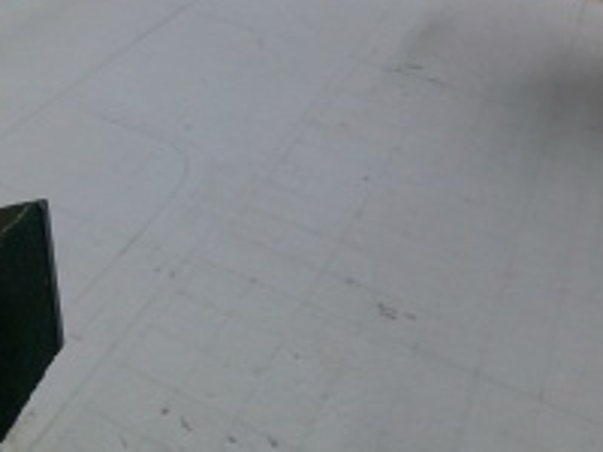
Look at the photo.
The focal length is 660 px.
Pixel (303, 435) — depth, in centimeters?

22.6 cm

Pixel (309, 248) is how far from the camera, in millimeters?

291 mm

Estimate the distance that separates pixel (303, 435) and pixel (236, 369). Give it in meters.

0.035 m

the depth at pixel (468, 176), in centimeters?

34.0 cm

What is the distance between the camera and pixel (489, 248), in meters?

0.302 m

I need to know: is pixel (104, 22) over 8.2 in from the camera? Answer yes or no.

Yes

